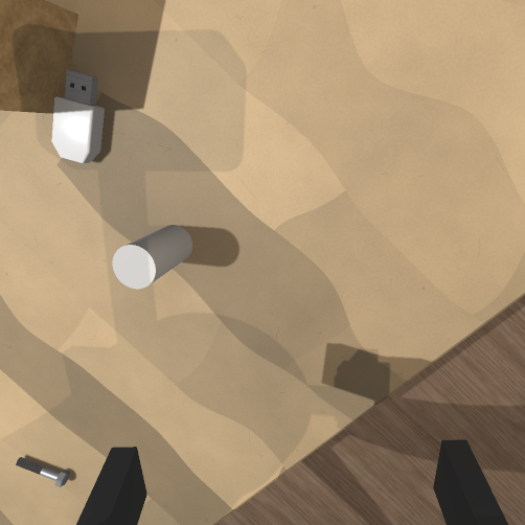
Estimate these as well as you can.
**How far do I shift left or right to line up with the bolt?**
left by 0.145 meters

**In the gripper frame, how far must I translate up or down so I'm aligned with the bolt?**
down by 0.104 meters

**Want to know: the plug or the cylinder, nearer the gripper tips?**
the cylinder

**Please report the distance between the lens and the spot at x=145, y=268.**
0.164 meters

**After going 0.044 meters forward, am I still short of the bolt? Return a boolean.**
true

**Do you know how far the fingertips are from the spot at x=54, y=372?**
0.167 meters

